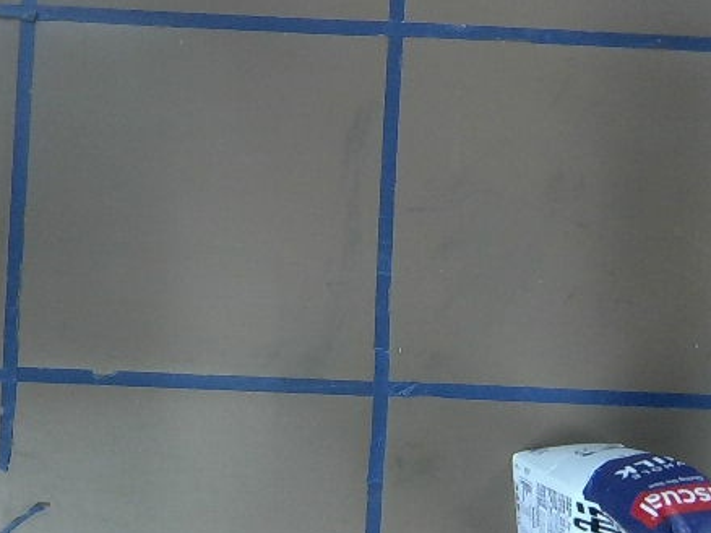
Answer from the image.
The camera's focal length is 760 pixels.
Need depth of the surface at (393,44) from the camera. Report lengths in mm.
Roughly 507 mm

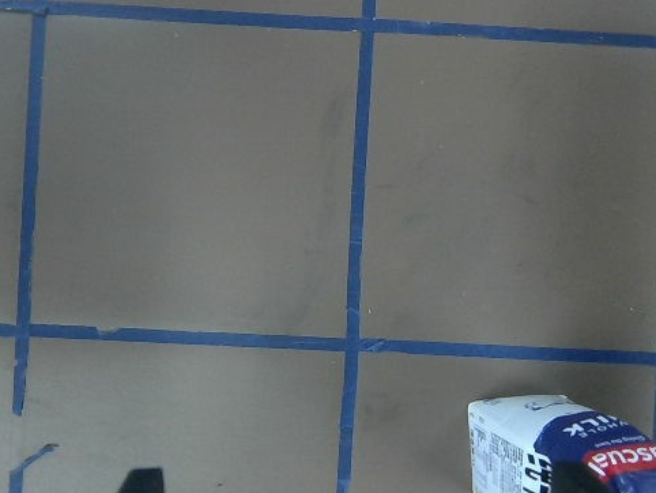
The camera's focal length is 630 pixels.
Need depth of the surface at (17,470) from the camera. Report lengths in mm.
Roughly 464 mm

